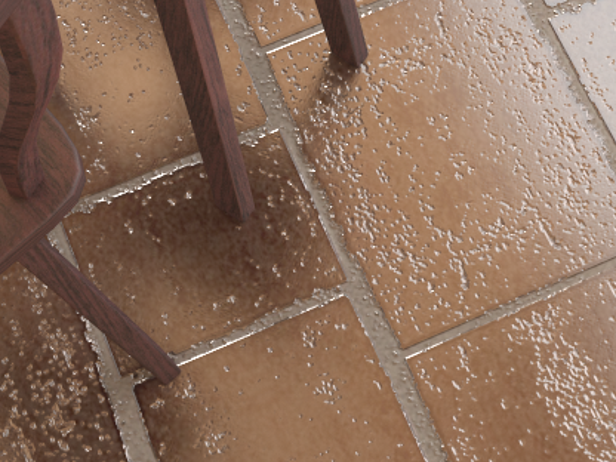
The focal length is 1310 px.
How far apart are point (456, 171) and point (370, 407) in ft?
1.24

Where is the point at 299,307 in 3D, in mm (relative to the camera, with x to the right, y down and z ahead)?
(-12, 110, 1934)

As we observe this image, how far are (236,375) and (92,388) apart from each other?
0.68 ft

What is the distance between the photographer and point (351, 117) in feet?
6.60

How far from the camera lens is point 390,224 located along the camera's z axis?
1967mm

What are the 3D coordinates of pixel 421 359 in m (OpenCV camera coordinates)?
(0.16, 0.18, 1.91)

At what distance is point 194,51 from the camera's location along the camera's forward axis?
4.95 ft

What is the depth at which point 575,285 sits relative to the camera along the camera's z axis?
6.38ft

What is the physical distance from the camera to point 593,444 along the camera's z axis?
6.18ft

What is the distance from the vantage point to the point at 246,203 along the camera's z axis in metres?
1.93

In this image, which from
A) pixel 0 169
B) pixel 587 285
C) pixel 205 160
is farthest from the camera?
pixel 587 285

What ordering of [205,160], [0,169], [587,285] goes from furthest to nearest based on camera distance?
1. [587,285]
2. [205,160]
3. [0,169]

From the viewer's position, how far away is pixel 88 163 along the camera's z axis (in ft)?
6.53

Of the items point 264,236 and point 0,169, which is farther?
point 264,236

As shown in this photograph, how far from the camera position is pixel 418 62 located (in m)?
2.04

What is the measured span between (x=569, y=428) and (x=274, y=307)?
0.45m

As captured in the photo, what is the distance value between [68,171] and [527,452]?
3.30 ft

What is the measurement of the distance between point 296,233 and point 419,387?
0.29 m

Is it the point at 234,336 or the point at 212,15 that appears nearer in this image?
the point at 234,336

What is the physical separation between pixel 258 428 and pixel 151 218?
0.35m

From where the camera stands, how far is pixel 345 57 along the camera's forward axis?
2016 mm

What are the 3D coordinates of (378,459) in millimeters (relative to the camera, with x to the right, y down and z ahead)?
(98, 319, 1877)

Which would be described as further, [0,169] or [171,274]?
[171,274]
